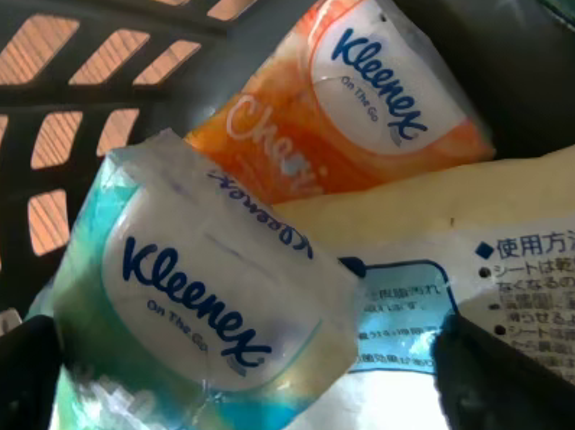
Projected onto the approach axis, the distance from the fingertips to the packet @ [348, 119] comes to 3 cm.
The side of the gripper that the packet @ [348, 119] is on is the right.
